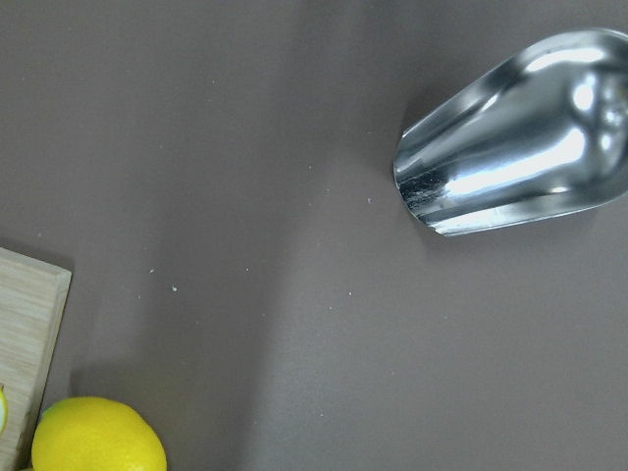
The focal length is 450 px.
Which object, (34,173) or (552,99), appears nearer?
(552,99)

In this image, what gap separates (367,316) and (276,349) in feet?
0.214

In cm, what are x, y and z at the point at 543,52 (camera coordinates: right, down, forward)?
(12.7, -10.1, 25.2)

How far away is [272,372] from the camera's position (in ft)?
1.006

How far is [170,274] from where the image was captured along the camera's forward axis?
30.4 cm

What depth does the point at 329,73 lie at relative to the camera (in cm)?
28.5

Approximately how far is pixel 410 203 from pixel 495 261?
67 mm

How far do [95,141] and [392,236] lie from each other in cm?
20.4

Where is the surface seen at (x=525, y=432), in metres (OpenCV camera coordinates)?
(0.139, 0.132, 0.300)

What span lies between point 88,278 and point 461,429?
27.1 centimetres

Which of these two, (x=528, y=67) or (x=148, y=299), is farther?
(x=148, y=299)

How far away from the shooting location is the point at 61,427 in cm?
27.0

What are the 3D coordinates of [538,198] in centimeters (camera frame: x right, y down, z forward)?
(13.0, -2.1, 26.6)

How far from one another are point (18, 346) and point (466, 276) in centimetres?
29.7

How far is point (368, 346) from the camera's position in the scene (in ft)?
0.987

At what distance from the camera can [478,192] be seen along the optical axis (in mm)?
271

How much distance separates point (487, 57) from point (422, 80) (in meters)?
0.041

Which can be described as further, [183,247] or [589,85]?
[183,247]

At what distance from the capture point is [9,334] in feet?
0.977

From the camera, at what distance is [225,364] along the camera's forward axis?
0.308 metres

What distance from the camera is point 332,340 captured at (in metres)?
0.302
